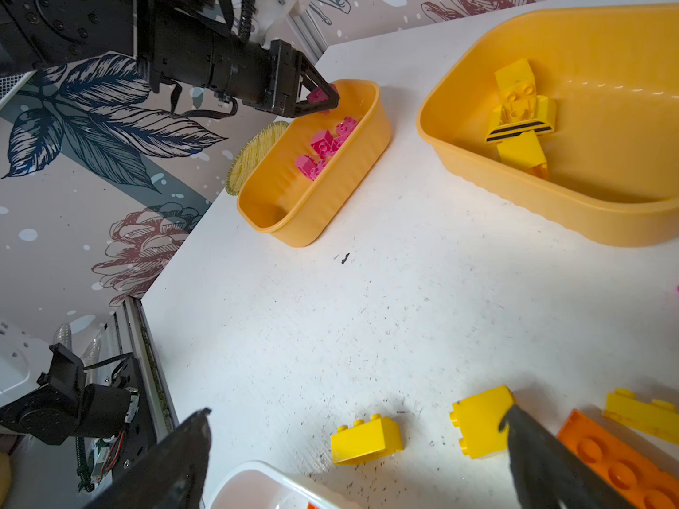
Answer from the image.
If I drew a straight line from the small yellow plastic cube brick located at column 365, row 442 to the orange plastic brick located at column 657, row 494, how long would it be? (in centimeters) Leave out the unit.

16.8

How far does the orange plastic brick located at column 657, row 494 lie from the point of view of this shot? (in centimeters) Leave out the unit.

15.6

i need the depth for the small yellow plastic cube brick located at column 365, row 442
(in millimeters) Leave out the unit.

226

